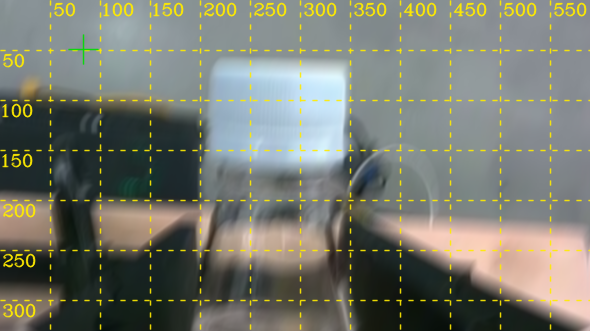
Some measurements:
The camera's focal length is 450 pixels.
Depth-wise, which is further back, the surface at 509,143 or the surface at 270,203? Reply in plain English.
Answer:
The surface at 509,143 is further away.
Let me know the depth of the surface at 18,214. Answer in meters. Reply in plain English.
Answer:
Somewhere near 0.211 m.
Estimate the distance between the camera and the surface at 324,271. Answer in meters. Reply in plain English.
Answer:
0.114 m, roughly.
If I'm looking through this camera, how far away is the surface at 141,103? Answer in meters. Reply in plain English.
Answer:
Its depth is about 1.102 m.
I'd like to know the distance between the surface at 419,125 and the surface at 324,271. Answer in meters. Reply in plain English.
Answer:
Just about 1.318 m.
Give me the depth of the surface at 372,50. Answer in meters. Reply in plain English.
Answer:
1.389 m or so.
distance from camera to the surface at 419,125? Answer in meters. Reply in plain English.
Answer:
Roughly 1.377 m.
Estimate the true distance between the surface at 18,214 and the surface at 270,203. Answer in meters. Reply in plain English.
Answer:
Just about 0.168 m.
